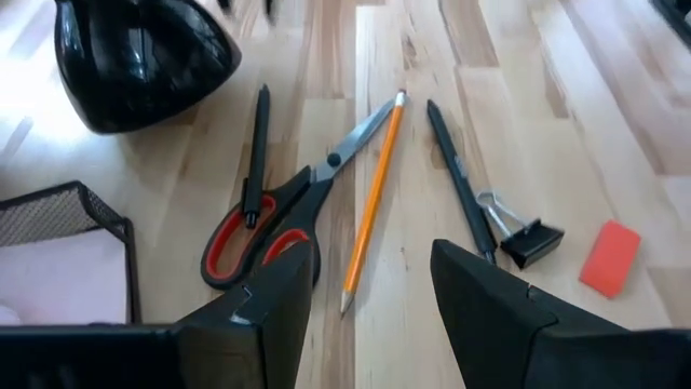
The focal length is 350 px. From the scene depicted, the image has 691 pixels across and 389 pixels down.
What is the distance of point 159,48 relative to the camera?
0.236m

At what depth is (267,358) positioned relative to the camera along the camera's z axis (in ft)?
0.203

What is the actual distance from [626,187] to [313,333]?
0.243 meters

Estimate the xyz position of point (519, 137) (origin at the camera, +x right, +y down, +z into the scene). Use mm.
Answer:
(137, -47, 277)

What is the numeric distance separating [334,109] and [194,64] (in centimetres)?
11.1

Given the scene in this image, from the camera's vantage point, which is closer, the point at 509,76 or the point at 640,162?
the point at 640,162

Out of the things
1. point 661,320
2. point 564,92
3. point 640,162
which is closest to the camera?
point 661,320

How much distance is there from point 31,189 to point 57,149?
38 mm

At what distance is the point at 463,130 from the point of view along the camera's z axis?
282mm

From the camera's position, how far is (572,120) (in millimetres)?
286

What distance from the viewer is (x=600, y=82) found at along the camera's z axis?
0.310 meters

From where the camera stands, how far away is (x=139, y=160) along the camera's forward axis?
0.270m

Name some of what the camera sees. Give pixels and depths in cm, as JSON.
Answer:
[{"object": "orange-handled scissors", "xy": [271, 220], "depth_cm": 23.1}, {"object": "orange pencil", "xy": [373, 205], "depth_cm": 23.9}, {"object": "red eraser", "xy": [610, 259], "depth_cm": 21.6}, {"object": "thin black pen", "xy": [256, 152], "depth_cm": 26.1}, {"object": "black binder clip", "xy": [524, 237], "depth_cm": 22.2}]

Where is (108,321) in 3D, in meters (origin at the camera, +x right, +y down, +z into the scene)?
(-0.135, 0.070, 0.195)

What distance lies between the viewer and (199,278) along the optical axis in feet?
0.721

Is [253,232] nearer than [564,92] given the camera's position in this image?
Yes

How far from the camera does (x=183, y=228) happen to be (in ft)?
0.782

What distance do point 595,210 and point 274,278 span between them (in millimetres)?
250
